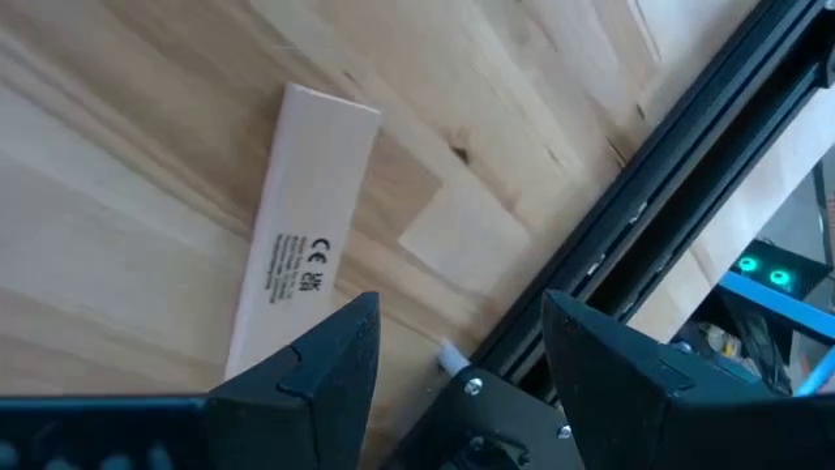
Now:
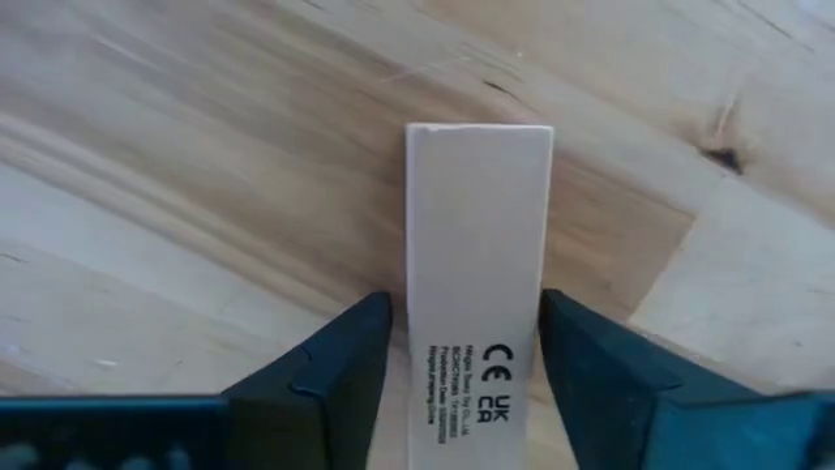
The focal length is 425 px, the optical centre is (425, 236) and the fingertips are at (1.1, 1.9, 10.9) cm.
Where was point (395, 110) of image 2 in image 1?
[281, 70]
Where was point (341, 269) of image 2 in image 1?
[212, 172]
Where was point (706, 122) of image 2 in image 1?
[456, 132]
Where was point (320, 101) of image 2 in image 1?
[229, 47]
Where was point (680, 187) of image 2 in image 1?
[437, 165]
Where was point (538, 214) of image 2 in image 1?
[360, 164]
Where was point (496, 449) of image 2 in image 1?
[308, 310]
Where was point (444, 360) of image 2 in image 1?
[285, 245]
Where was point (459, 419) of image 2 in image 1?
[287, 287]
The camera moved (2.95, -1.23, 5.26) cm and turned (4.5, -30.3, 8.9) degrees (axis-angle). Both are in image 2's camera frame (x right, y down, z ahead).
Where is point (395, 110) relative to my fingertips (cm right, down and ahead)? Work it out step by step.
In image 1: (281, 70)
Lens distortion: small
Corrected for the turn = (281, 70) rotated by (-4.5, 30.3, -8.9) degrees = (492, 120)
Parallax in x = 492 - 395 = 97 px
Pixels from centre = 492 - 425 = 67 px
Depth = (focal length * move right - pixels from centre * move ahead) / parallax = (425 * 2.95 - 67 * 5.26) / 97 = (1253.75 - 352.42) / 97 = 901.33 / 97 = 9.3 cm
Right of the camera = (x - centre x) * depth / focal length = (395 - 425) * 9.3 / 425 = -0.7 cm
Down from the camera = (y - centre y) * depth / focal length = (110 - 236) * 9.3 / 425 = -2.8 cm
Offset = (right, down, depth) - fingertips = (-0.7, -2.8, 9.3) - (1.1, 1.9, 10.9) = (-1.8, -4.7, -1.6) cm
Would the fingertips close on that exact spot? no
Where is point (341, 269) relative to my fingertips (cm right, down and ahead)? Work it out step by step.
In image 1: (212, 172)
Lens distortion: small
Corrected for the turn = (212, 172) rotated by (-4.5, 30.3, -8.9) degrees = (448, 225)
Parallax in x = 448 - 341 = 107 px
Pixels from centre = 448 - 425 = 23 px
Depth = (focal length * move right - pixels from centre * move ahead) / parallax = (425 * 2.95 - 23 * 5.26) / 107 = (1253.75 - 120.98) / 107 = 1132.77 / 107 = 10.6 cm
Right of the camera = (x - centre x) * depth / focal length = (341 - 425) * 10.6 / 425 = -2.1 cm
Down from the camera = (y - centre y) * depth / focal length = (269 - 236) * 10.6 / 425 = 0.8 cm
Offset = (right, down, depth) - fingertips = (-2.1, 0.8, 10.6) - (1.1, 1.9, 10.9) = (-3.2, -1.1, -0.3) cm
Would the fingertips close on that exact spot? maybe
